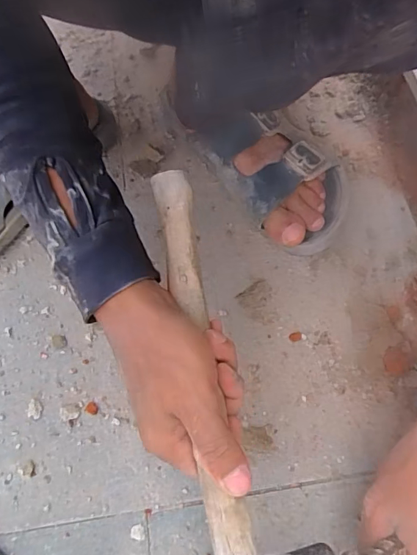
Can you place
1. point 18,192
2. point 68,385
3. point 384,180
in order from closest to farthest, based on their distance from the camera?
1. point 18,192
2. point 68,385
3. point 384,180

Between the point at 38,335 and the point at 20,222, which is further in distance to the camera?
the point at 20,222

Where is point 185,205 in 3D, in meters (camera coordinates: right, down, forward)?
(-0.016, -0.049, 0.306)

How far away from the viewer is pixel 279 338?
1.299ft

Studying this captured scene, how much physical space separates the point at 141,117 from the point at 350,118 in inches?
9.67

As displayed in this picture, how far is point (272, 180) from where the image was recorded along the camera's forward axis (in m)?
0.419

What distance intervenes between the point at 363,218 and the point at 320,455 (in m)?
0.246

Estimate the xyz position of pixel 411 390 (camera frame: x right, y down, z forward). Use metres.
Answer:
(0.174, 0.097, 0.376)

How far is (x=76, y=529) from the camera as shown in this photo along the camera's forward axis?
1.038ft

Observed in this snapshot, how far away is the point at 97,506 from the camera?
0.324 m

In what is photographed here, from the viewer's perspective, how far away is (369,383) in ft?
1.240

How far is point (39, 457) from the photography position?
33.9 cm

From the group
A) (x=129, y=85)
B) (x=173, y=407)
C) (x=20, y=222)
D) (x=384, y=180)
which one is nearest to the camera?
(x=173, y=407)

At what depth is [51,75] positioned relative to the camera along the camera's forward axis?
27.8 cm

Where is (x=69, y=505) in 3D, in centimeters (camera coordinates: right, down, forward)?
(-10.3, 16.9, 32.4)

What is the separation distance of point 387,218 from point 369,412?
20.9cm

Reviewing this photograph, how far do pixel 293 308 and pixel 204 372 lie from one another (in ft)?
0.634

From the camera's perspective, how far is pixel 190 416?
0.769 feet

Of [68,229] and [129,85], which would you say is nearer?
[68,229]

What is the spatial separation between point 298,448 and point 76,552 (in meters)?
0.181

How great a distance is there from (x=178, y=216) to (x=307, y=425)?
0.659ft

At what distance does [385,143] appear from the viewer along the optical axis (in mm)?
516

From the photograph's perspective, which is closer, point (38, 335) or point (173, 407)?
point (173, 407)
